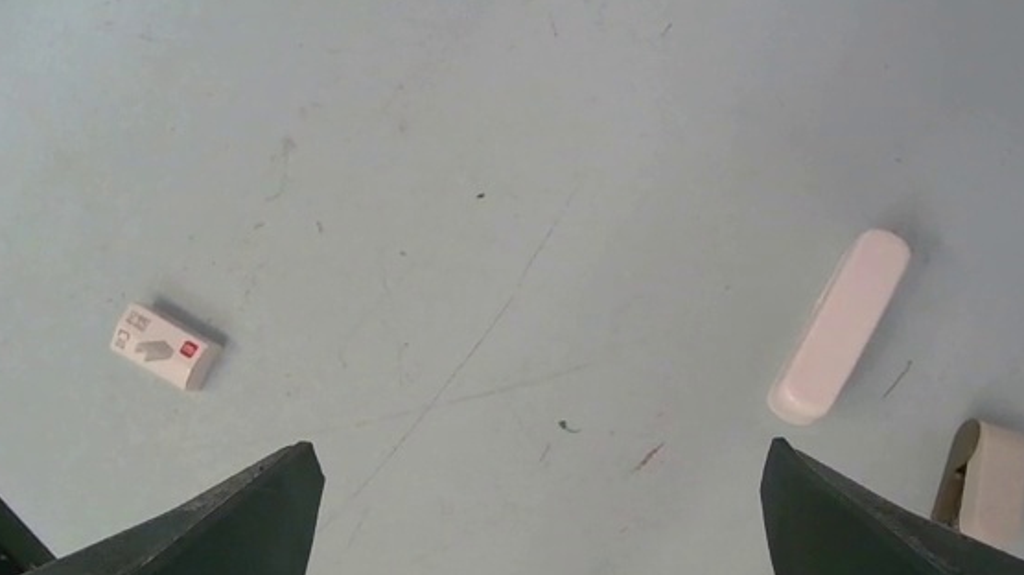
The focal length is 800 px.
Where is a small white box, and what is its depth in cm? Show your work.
Pixel: (174, 352)
Edges: (119, 325), (209, 371)
Apparent size = sqrt((209 - 119)^2 + (371 - 325)^2) = 101 px
Real size ≈ 5.8 cm
Depth = focal length * real size / apparent size = 800 * 5.8 / 101 = 45.9 cm
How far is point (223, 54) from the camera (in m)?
0.490
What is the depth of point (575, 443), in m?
0.436
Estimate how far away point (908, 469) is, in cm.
41.9
